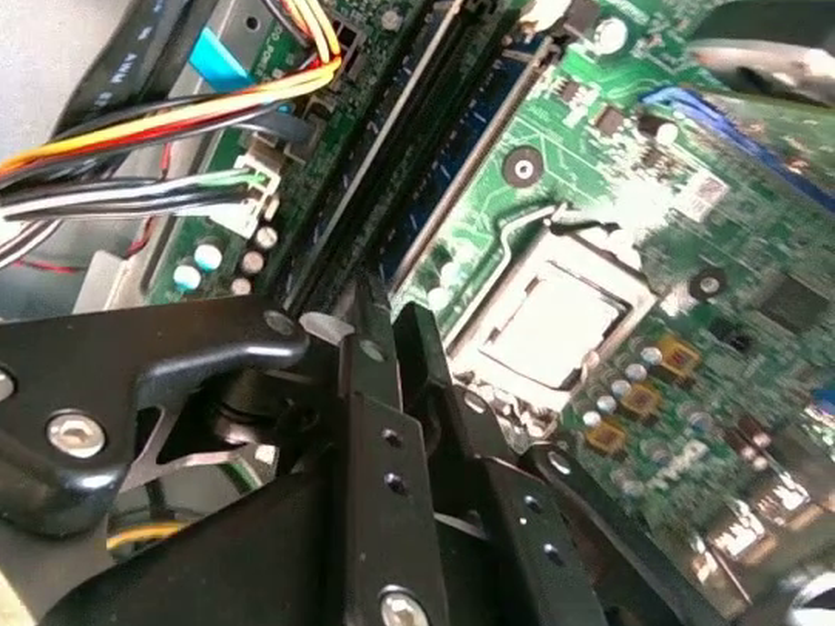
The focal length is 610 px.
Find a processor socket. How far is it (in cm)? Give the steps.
Position in the image: (568, 302)
Endpoints: (495, 387), (607, 256)
Size in pixels = sqrt((607 - 495)**2 + (387 - 256)**2) = 172 px
Actual size ~ 5.5 cm
Depth = focal length * actual size / size in pixels = 610 * 5.5 / 172 = 19.5 cm
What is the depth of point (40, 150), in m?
0.123
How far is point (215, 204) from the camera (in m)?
0.145
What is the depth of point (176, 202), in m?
0.137
